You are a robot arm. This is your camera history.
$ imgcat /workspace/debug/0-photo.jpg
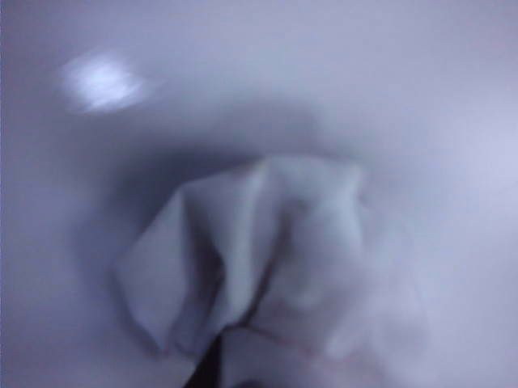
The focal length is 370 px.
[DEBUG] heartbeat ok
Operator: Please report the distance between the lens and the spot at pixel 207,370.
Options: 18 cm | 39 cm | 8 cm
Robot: 8 cm
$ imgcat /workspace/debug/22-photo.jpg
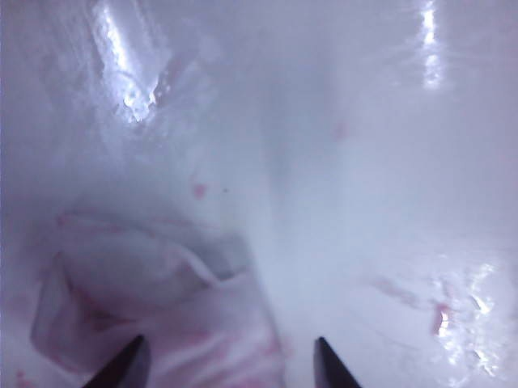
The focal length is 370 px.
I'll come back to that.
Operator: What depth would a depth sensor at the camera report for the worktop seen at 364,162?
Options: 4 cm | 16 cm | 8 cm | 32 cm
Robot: 16 cm
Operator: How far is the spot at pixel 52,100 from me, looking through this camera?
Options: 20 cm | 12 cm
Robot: 12 cm
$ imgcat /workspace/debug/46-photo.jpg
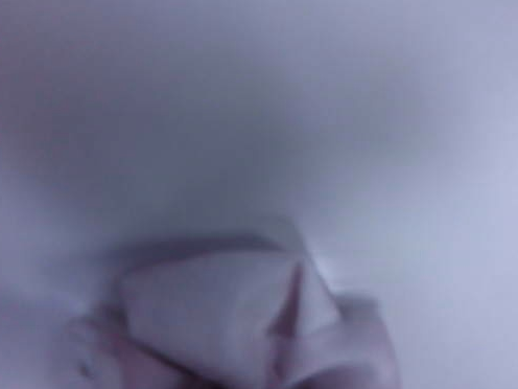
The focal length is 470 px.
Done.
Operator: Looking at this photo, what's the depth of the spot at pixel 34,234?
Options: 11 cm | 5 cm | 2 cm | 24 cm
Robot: 11 cm
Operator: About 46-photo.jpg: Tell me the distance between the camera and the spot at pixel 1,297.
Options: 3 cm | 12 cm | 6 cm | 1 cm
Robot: 12 cm
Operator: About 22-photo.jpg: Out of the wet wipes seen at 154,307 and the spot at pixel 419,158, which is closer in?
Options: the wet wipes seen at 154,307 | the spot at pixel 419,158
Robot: the wet wipes seen at 154,307
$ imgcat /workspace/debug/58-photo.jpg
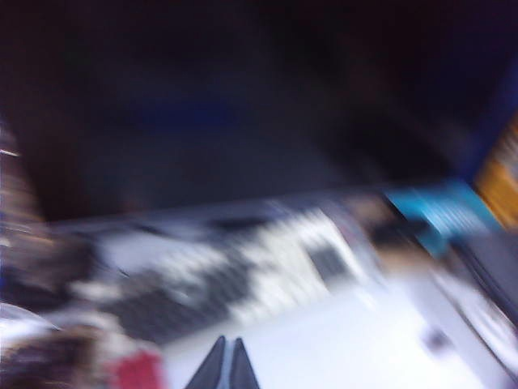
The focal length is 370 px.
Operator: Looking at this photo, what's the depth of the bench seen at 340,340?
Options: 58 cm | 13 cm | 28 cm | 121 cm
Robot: 58 cm
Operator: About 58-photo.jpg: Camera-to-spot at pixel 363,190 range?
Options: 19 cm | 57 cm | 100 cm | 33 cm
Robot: 57 cm
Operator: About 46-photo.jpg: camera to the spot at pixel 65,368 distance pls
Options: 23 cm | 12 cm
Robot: 12 cm
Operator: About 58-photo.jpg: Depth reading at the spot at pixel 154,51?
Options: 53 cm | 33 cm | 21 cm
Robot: 33 cm
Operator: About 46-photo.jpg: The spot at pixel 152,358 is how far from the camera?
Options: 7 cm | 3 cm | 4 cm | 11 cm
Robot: 11 cm
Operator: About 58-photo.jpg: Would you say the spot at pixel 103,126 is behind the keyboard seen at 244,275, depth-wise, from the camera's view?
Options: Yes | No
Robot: No
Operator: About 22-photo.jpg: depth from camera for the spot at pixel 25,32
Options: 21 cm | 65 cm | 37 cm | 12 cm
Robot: 12 cm
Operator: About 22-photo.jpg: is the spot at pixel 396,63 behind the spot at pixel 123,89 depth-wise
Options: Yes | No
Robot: Yes
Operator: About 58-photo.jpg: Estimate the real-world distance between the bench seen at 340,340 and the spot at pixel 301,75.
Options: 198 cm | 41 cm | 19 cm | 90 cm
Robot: 41 cm
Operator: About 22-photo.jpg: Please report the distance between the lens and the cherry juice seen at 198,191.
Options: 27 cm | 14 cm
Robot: 14 cm
